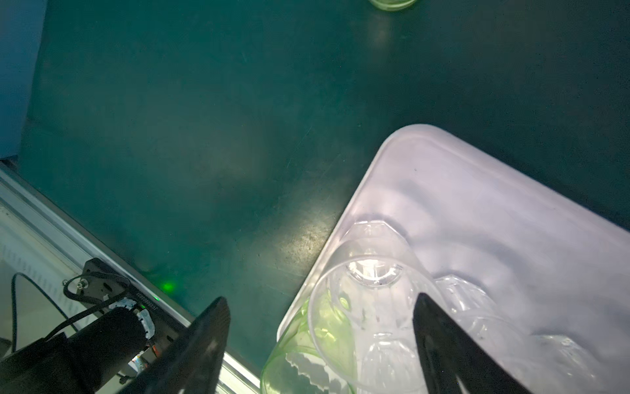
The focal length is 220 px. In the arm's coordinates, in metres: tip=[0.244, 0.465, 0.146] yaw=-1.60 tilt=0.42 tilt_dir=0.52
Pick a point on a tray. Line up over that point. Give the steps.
Tray: pixel (476, 205)
Spot straight below the gripper: (344, 227)
Gap right in the image ~ 0.113 m
Gap up in the image ~ 0.026 m
Image right, in the arm's axes = (cos(yaw), sin(yaw)) = (cos(-1.60), sin(-1.60)) = (-0.029, -1.000)
Image up, in the arm's axes = (-sin(yaw), cos(yaw)) = (1.000, -0.029)
Move = gap right * image right + gap up * image up = 0.113 * (-0.029, -1.000) + 0.026 * (1.000, -0.029) = (0.023, -0.114) m
Goal = tip + move = (0.244, 0.465) + (0.023, -0.114) = (0.267, 0.351) m
Distance to move = sqrt(0.023**2 + (-0.114)**2) = 0.116 m
Lined up before moving (within 0.02 m)? 0.116 >= 0.02, so no
